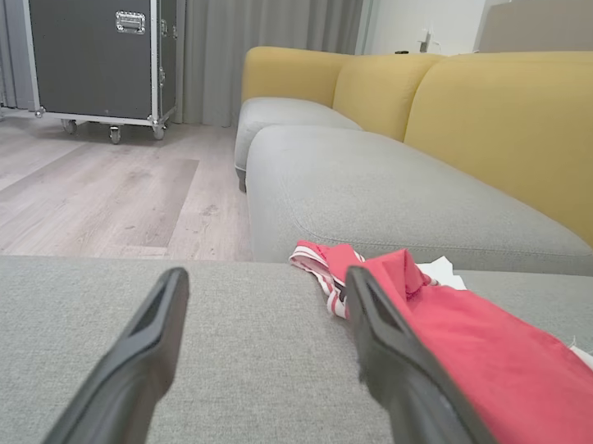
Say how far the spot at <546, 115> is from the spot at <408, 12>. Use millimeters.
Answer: Around 1839 mm
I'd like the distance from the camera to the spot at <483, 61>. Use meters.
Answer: Around 1.291 m
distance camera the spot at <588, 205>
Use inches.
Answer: Around 31.7 in
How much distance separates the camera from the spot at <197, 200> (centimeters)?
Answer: Around 166.0 cm
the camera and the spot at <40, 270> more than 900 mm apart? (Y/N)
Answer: N
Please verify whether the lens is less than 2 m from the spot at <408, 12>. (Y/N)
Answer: N
